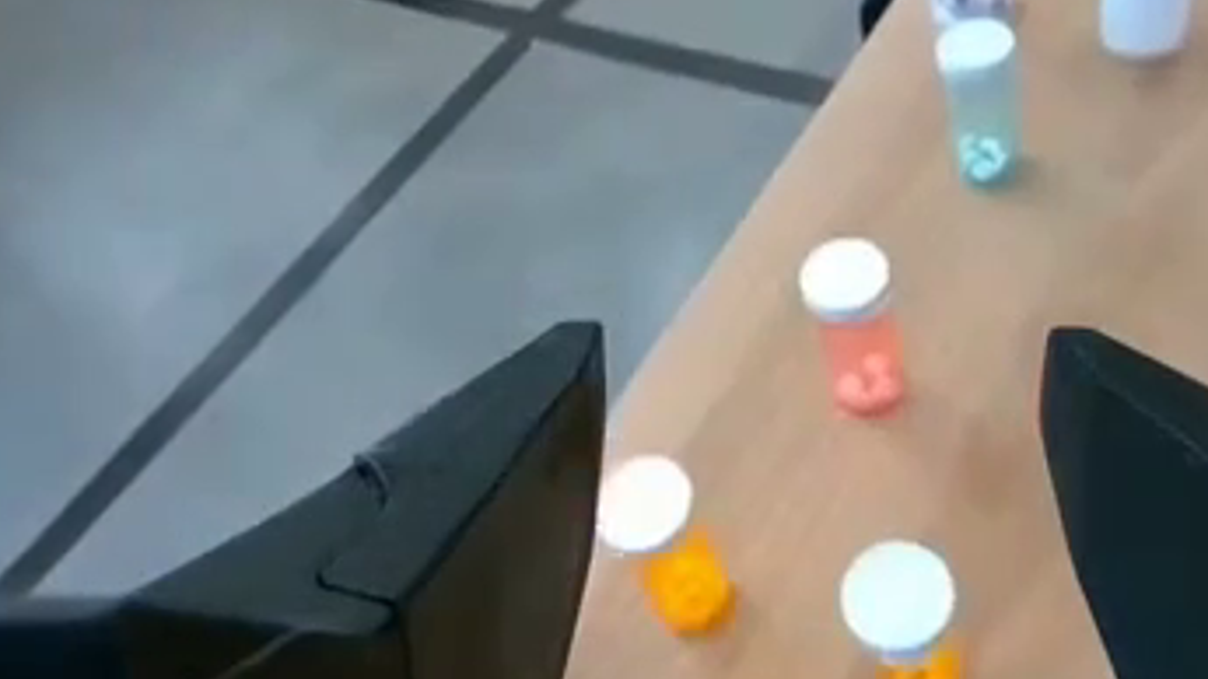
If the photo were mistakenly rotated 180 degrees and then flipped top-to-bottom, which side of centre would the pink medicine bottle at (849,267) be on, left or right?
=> left
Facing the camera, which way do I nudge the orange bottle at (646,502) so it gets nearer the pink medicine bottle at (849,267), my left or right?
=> left
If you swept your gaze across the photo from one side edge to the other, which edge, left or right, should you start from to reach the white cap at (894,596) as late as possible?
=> left
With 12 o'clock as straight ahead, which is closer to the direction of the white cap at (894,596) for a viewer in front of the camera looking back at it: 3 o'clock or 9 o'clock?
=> 9 o'clock
